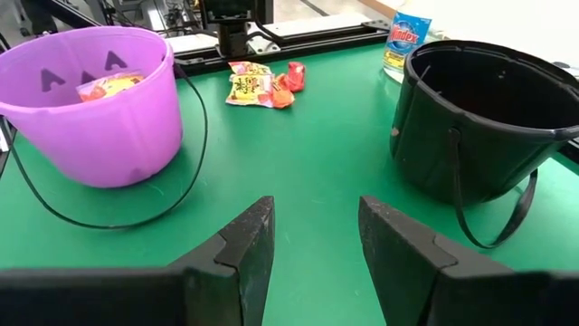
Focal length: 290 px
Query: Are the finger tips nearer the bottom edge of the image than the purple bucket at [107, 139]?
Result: yes
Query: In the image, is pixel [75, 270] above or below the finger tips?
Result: below
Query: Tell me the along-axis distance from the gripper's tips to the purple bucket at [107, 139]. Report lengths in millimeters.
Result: 172
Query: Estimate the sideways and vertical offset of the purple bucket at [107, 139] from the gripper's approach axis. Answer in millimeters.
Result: left 184 and down 22
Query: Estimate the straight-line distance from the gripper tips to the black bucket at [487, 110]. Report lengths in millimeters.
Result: 384
